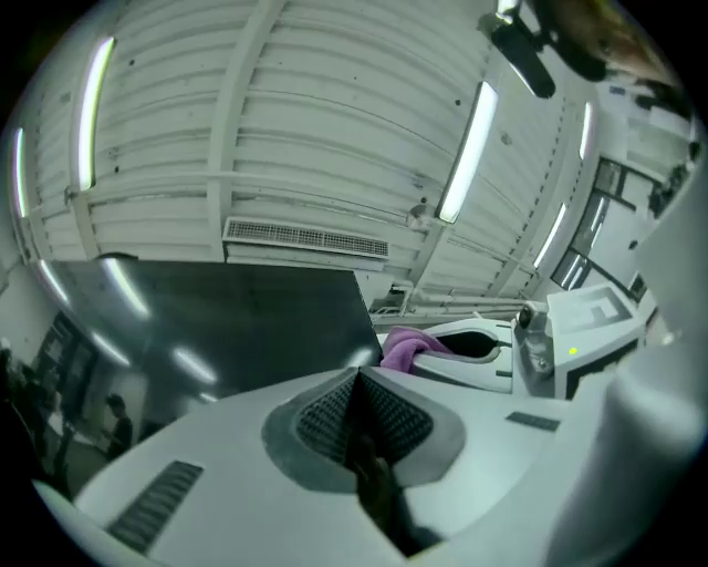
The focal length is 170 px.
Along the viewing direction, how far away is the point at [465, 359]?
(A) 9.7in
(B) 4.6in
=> B
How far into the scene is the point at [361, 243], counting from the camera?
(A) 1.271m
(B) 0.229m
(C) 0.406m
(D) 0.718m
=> A
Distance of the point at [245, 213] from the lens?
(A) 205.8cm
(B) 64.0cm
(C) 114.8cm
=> C
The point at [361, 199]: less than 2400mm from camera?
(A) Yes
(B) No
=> A
